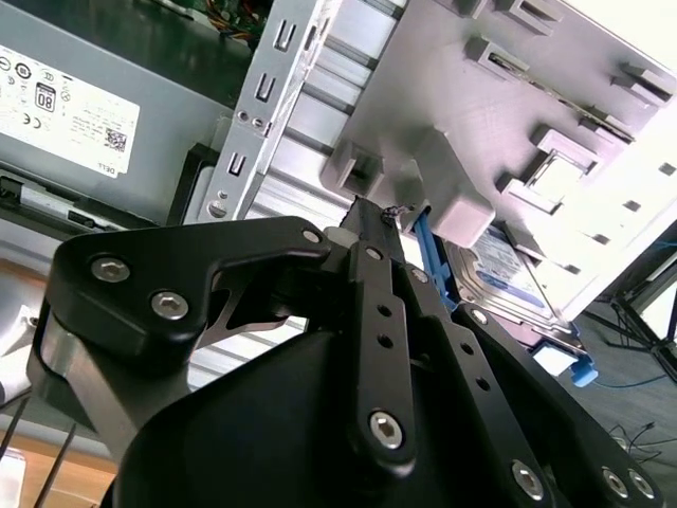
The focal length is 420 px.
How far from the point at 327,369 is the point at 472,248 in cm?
25.8

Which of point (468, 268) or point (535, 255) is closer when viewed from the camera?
point (468, 268)

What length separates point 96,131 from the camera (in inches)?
7.99

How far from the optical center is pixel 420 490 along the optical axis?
0.210 ft

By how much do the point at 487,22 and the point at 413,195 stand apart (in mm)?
141

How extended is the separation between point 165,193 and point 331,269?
0.466 ft

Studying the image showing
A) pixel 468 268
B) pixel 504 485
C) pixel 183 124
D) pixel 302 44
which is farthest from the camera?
pixel 468 268

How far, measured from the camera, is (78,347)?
73mm

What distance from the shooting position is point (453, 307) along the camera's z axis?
0.808ft

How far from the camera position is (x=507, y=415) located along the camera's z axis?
0.078m

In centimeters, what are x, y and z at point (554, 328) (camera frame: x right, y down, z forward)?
(14.4, 5.1, 27.6)

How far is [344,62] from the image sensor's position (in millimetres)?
328

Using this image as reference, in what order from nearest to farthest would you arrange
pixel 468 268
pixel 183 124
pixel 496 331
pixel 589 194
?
pixel 496 331 < pixel 183 124 < pixel 468 268 < pixel 589 194

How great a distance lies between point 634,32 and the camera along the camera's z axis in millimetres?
308

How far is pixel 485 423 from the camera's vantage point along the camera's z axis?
73 millimetres

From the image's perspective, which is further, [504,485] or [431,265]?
[431,265]

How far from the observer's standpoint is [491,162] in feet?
1.179

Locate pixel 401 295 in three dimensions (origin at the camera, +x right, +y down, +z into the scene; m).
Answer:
(0.018, 0.013, 0.119)

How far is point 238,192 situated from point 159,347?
142 mm

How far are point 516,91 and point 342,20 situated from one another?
0.147 metres

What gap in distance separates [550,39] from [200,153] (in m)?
0.273

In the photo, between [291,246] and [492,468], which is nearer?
[492,468]

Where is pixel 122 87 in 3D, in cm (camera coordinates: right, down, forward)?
(-9.9, -7.6, 19.1)
